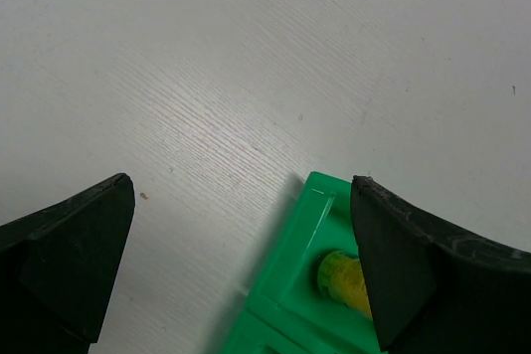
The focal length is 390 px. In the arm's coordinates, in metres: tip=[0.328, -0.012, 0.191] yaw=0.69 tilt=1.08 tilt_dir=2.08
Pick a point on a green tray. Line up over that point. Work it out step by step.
Green tray: at (339, 325)
Spot straight below the gripper: (179, 195)
Gap right in the picture ≈ 0.143 m
Gap up in the picture ≈ -0.111 m
Picture right, in the arm's axes = (cos(yaw), sin(yaw)) = (cos(0.69), sin(0.69)) = (0.771, 0.637)
Picture up, in the arm's axes = (-sin(yaw), cos(yaw)) = (-0.637, 0.771)
Move = gap right × picture right + gap up × picture up = 0.143 × (0.771, 0.637) + (-0.111) × (-0.637, 0.771) = (0.181, 0.006) m
Goal = tip + move = (0.328, -0.012) + (0.181, 0.006) = (0.509, -0.006) m
Length of the move = √(0.181² + 0.006²) = 0.181 m
Already lined up (within 0.02 m)? 0.181 ≥ 0.02, so no
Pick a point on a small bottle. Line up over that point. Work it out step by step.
Small bottle: at (339, 274)
Spot straight below the gripper: (179, 195)
Gap right in the picture ≈ 0.119 m
Gap up in the picture ≈ -0.060 m
Picture right, in the arm's axes = (cos(yaw), sin(yaw)) = (cos(0.69), sin(0.69)) = (0.771, 0.637)
Picture up, in the arm's axes = (-sin(yaw), cos(yaw)) = (-0.637, 0.771)
Move = gap right × picture right + gap up × picture up = 0.119 × (0.771, 0.637) + (-0.060) × (-0.637, 0.771) = (0.130, 0.030) m
Goal = tip + move = (0.328, -0.012) + (0.130, 0.030) = (0.458, 0.018) m
Length of the move = √(0.130² + 0.030²) = 0.133 m
Already lined up (within 0.02 m)? 0.133 ≥ 0.02, so no
